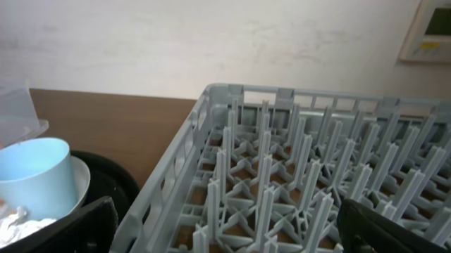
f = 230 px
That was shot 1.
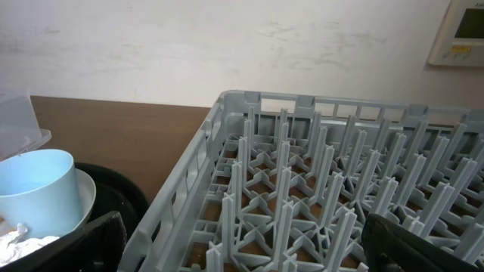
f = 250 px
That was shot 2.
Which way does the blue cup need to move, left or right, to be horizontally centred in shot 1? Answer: right
